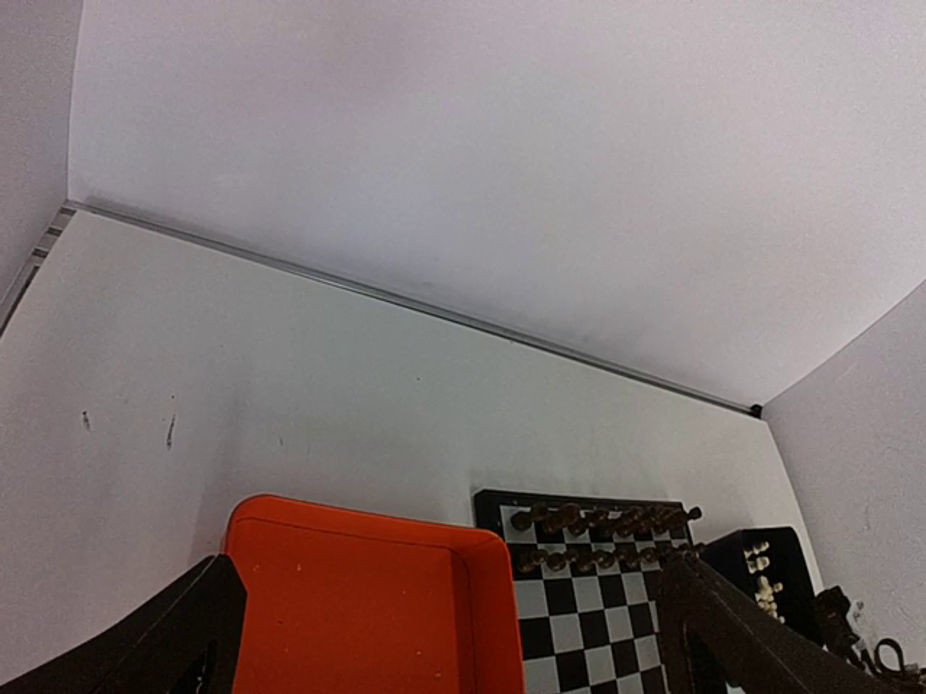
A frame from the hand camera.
To bring the tool in line with the orange tray near <368, 603>, nudge it left.
Measured sideways from the fingers, the position of the board near <589, 625> is 11.7cm right.
In the tool frame, the up-or-down offset from the tool line to the orange tray near <368, 603> is 20.2cm down.
Only counting the approach direction, the board near <589, 625> is forward of the fingertip plane by 15.6cm.
